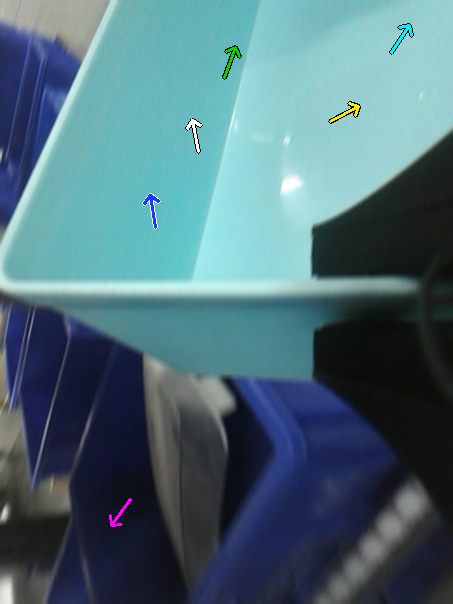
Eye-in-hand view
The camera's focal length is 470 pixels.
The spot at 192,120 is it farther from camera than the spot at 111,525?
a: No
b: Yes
a
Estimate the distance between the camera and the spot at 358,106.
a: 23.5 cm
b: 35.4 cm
a
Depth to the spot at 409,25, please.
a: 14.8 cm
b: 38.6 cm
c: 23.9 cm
c
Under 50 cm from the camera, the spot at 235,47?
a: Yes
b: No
a
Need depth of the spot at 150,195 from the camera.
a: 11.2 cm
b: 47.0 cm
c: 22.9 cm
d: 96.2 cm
c
